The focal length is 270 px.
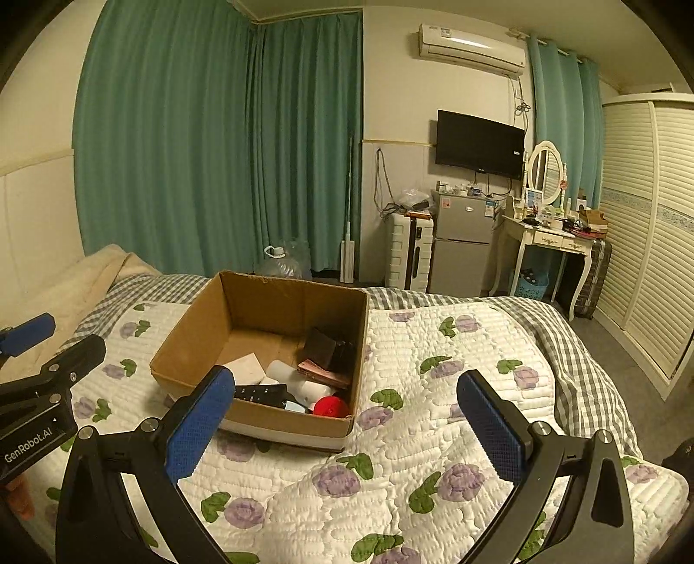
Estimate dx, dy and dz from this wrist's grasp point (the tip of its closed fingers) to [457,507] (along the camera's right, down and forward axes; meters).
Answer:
(0.092, 0.144, 0.025)

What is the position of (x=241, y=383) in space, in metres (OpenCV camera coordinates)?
(-0.134, 0.118, 0.311)

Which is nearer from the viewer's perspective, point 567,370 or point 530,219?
point 567,370

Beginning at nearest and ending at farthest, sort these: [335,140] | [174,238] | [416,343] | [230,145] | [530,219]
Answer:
1. [416,343]
2. [174,238]
3. [530,219]
4. [230,145]
5. [335,140]

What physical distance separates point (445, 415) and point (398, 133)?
204.3 cm

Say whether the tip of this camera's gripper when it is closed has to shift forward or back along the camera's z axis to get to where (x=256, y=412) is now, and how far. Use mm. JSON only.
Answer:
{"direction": "forward", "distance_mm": 86}

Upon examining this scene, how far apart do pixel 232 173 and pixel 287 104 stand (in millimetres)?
770

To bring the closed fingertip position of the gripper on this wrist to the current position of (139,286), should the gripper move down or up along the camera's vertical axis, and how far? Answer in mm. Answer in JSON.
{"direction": "up", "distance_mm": 48}

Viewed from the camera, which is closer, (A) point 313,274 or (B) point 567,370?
(B) point 567,370

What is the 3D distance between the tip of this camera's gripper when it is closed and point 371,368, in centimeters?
26.0

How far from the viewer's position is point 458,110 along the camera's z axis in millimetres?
1588

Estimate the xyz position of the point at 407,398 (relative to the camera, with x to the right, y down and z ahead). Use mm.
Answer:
(78, 138, 319)

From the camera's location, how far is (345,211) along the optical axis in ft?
6.99

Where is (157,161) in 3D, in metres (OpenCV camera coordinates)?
(-0.974, -0.671, 1.004)

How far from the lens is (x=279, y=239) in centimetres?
227.4

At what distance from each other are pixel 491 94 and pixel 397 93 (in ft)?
2.54

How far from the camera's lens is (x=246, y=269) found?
6.953ft

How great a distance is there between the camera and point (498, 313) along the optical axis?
447 mm

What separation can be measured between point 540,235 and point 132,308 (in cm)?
206.7

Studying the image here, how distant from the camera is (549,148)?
1.44 metres

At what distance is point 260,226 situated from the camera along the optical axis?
219.4 centimetres

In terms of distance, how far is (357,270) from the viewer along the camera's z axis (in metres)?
2.29

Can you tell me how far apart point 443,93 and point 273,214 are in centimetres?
175.8

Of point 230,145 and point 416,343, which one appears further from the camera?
point 230,145

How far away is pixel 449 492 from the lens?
173mm

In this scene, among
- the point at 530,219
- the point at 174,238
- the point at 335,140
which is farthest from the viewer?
the point at 335,140

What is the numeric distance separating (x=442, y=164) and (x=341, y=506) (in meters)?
2.11
